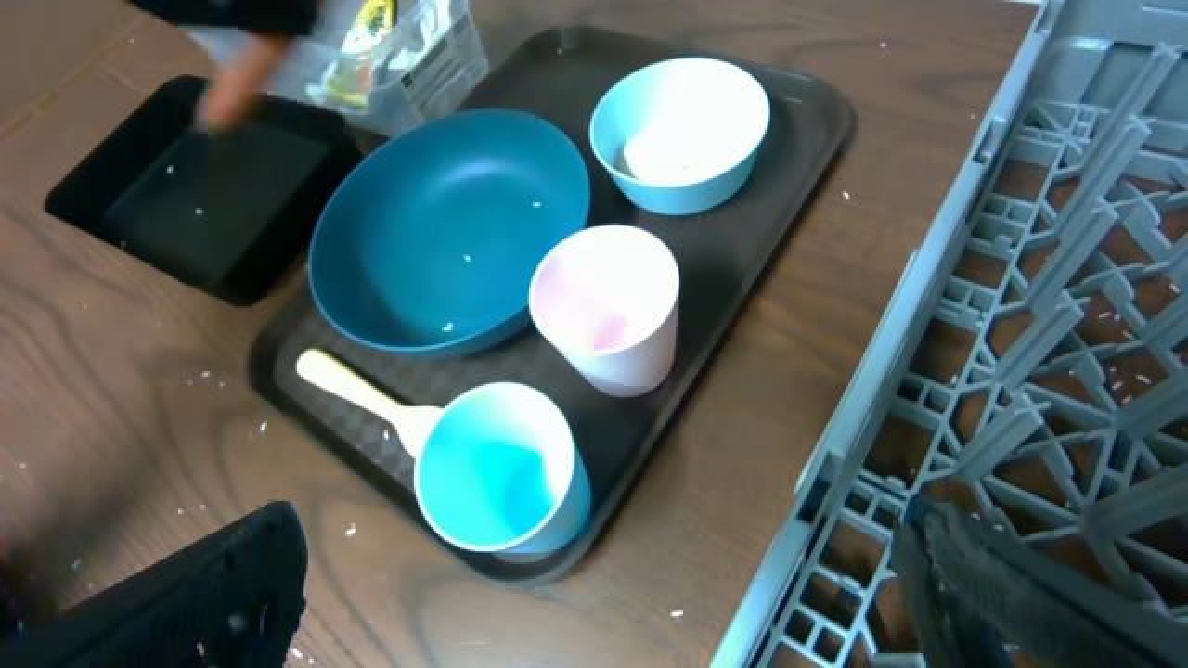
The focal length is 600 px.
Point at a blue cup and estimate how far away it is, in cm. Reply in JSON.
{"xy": [502, 475], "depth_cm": 33.3}
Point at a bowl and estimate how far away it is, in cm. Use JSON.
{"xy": [682, 117], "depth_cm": 44.4}
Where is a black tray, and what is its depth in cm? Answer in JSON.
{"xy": [567, 65], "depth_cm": 53.2}
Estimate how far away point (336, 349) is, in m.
0.434
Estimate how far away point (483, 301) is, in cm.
41.8
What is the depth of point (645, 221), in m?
0.427
